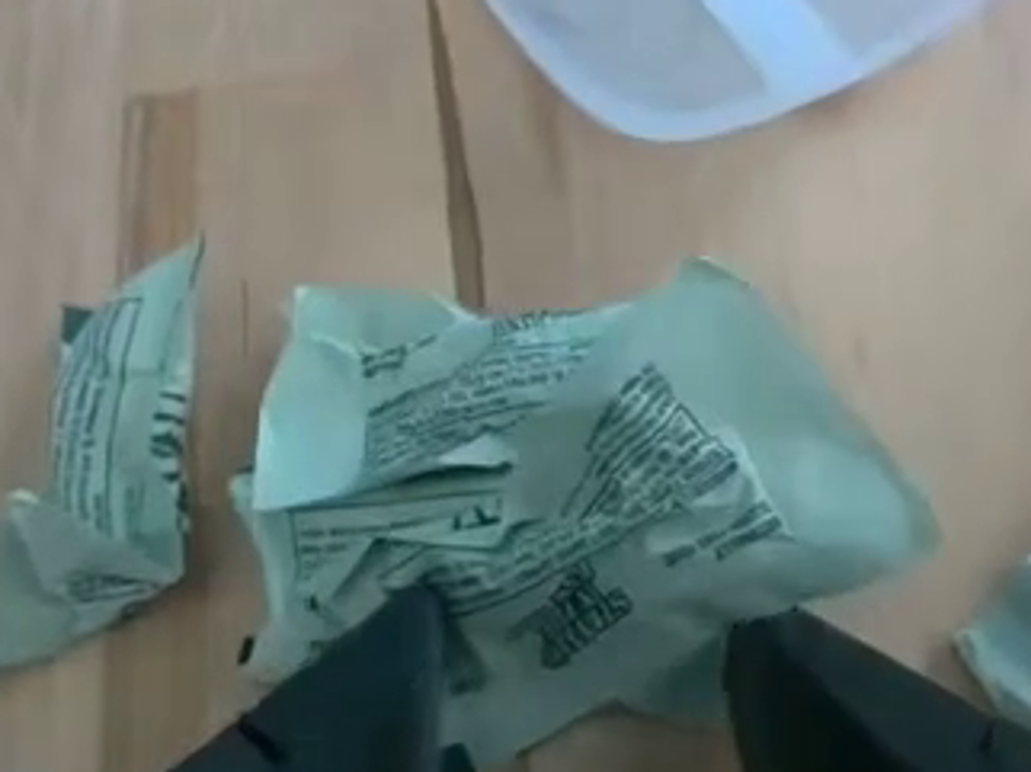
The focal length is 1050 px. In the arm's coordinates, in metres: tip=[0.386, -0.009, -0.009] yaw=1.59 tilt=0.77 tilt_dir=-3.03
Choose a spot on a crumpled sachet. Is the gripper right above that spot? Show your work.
Crumpled sachet: at (593, 491)
Where the gripper would land: (607, 648)
Error right in the image ≈ -0.002 m
Error up in the image ≈ 0.013 m
Image right, in the arm's axes = (cos(yaw), sin(yaw)) = (cos(1.59), sin(1.59)) = (-0.019, 1.000)
Image up, in the arm's axes = (-sin(yaw), cos(yaw)) = (-1.000, -0.019)
Move = error right × image right + error up × image up = -0.002 × (-0.019, 1.000) + 0.013 × (-1.000, -0.019) = (-0.013, -0.002) m
Target = tip + move = (0.386, -0.009) + (-0.013, -0.002) = (0.373, -0.011) m
Distance to move = √((-0.013)² + (-0.002)²) = 0.013 m
Lined up (within 0.02 m)? 0.013 < 0.02, so yes
